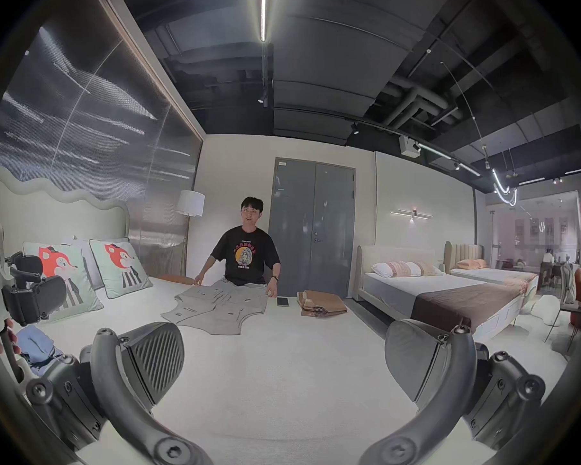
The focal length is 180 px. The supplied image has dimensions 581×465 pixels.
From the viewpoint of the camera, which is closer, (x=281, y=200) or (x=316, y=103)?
(x=316, y=103)

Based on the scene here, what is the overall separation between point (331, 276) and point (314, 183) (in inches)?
63.68

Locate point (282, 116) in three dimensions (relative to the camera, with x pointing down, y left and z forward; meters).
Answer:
(-1.782, 0.111, 2.444)

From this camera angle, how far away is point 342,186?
3.081 meters

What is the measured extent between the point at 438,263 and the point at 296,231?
3.257m

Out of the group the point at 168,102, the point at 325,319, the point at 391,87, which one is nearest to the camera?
the point at 325,319

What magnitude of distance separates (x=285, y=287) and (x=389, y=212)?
92.30 inches

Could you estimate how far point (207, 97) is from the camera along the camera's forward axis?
9.273 ft

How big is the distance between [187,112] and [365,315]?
3.921 m

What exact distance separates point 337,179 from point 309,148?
2.479 ft

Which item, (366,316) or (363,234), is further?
(363,234)

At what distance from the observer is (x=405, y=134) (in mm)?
2320

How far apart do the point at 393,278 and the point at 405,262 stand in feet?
2.530

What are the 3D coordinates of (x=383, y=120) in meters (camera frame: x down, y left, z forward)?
(-2.249, -1.888, 2.938)

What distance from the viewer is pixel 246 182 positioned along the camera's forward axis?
115.52 inches

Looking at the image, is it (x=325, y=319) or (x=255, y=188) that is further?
(x=255, y=188)

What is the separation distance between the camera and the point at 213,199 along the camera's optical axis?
9.401ft

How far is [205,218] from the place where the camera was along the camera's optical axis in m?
2.827

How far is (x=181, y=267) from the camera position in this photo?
2557mm

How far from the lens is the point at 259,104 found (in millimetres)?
2995

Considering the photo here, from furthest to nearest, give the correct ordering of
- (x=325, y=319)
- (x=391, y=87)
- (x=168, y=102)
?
(x=391, y=87) > (x=168, y=102) > (x=325, y=319)

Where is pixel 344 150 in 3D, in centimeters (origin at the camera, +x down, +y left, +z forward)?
(-152.0, -101.8, 310.9)

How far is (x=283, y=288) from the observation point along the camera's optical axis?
9.608 feet
